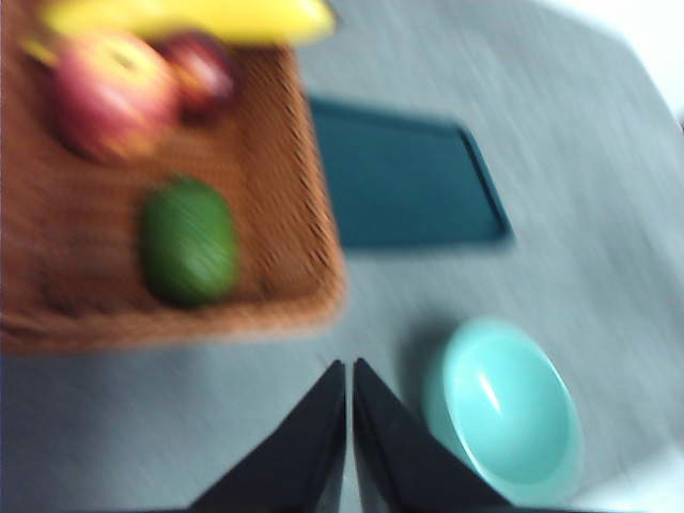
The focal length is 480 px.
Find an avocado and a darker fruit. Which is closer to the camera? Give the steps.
Avocado: pixel (189, 243), depth ≈ 26.2 cm
Darker fruit: pixel (203, 67), depth ≈ 31.8 cm
Compare the depths: 26.2 < 31.8
Answer: avocado
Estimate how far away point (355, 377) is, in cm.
10.8
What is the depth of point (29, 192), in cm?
27.6
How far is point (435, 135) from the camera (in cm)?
52.8
